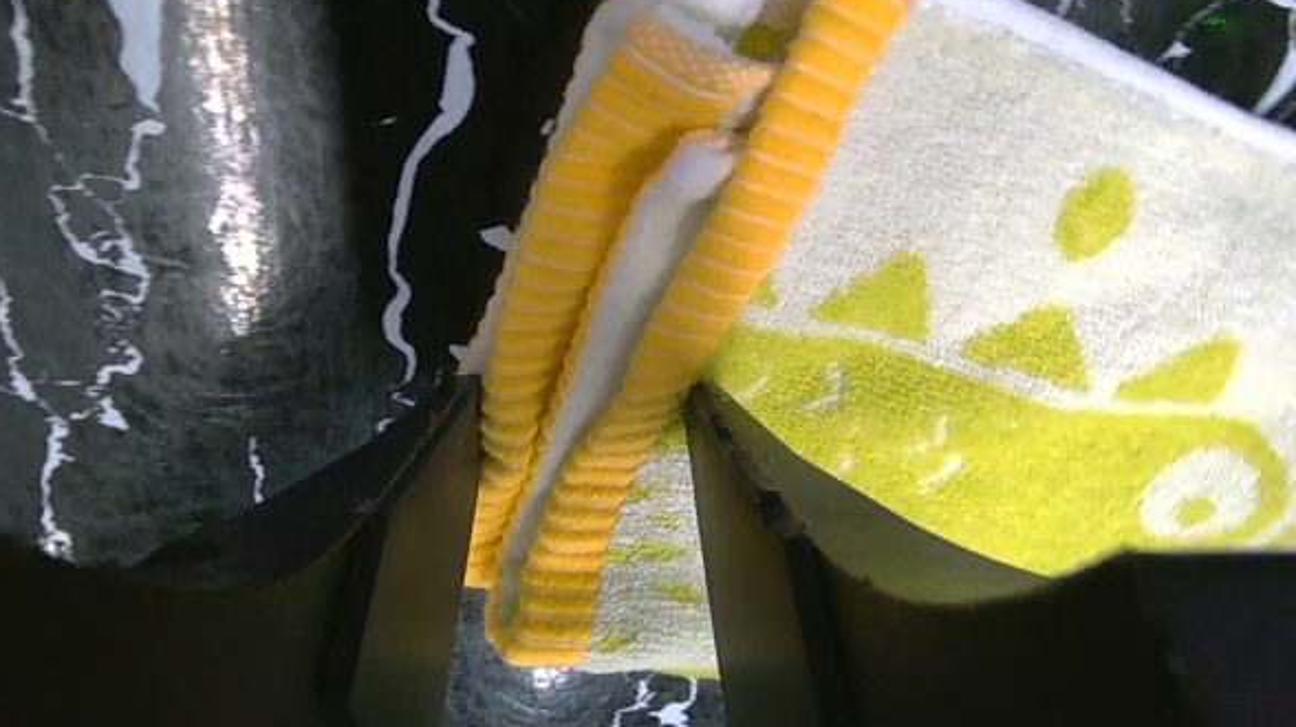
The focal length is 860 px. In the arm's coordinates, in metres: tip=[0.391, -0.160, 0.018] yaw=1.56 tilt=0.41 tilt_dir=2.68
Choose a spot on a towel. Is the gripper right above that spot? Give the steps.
Towel: pixel (979, 254)
Spot straight below the gripper: (582, 405)
Offset right in the picture ≈ 0.063 m
Offset up in the picture ≈ 0.030 m
Picture right, in the arm's axes = (cos(yaw), sin(yaw)) = (cos(1.56), sin(1.56)) = (0.011, 1.000)
Picture up, in the arm's axes = (-sin(yaw), cos(yaw)) = (-1.000, 0.011)
Move = offset right × picture right + offset up × picture up = 0.063 × (0.011, 1.000) + 0.030 × (-1.000, 0.011) = (-0.029, 0.063) m
New position = tip + move = (0.391, -0.160) + (-0.029, 0.063) = (0.362, -0.097) m
Distance to move = √((-0.029)² + 0.063²) = 0.069 m
Lined up (within 0.02 m)? 0.069 ≥ 0.02, so no
